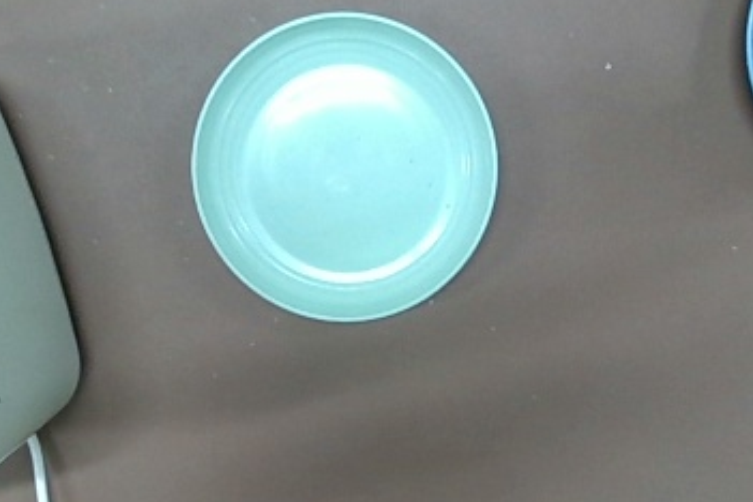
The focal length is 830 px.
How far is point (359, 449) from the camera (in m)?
0.60
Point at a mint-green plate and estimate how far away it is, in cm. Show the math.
Pixel: (346, 144)
Edge pixels: (345, 13), (345, 320)
Size in the image = 320 − 13 = 307 px
Real size ≈ 19.8 cm
Depth = focal length × real size ÷ size in the image = 830 × 19.8 ÷ 307 = 53.5 cm
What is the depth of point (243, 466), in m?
0.60
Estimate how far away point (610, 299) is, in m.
0.58
